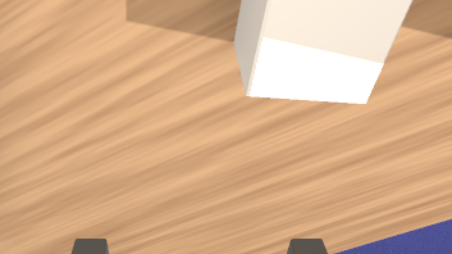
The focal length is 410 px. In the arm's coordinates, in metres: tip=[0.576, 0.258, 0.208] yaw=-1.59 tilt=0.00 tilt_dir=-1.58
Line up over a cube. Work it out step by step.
Cube: pixel (319, 16)
Going straight down, the gripper lands at: (187, 50)
Gap right in the picture ≈ 0.049 m
Gap up in the picture ≈ 0.042 m
Picture right, in the arm's axes = (cos(yaw), sin(yaw)) = (cos(-1.59), sin(-1.59)) = (-0.019, -1.000)
Picture up, in the arm's axes = (-sin(yaw), cos(yaw)) = (1.000, -0.019)
Move = gap right × picture right + gap up × picture up = 0.049 × (-0.019, -1.000) + 0.042 × (1.000, -0.019) = (0.041, -0.050) m
Goal = tip + move = (0.576, 0.258) + (0.041, -0.050) = (0.617, 0.208) m
Distance to move = √(0.041² + (-0.050)²) = 0.065 m
Lined up already (within 0.02 m)? 0.065 ≥ 0.02, so no
